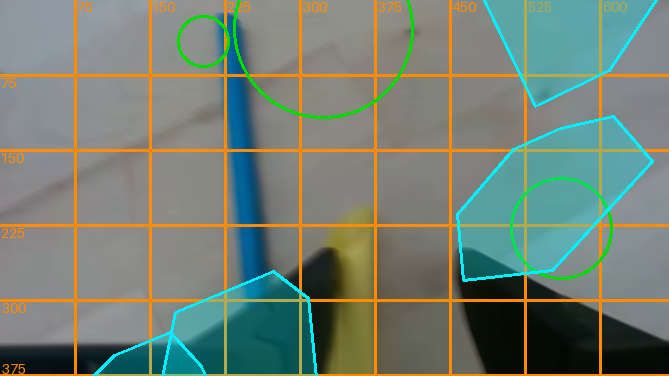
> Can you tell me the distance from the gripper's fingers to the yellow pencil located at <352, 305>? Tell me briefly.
Distance is 2 cm.
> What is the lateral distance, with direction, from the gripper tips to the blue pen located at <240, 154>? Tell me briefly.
5 cm left, approximately.
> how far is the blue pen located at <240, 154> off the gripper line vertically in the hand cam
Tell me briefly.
The blue pen located at <240, 154> is 3 cm up.
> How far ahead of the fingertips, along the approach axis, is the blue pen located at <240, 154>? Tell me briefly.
Roughly 2 cm.
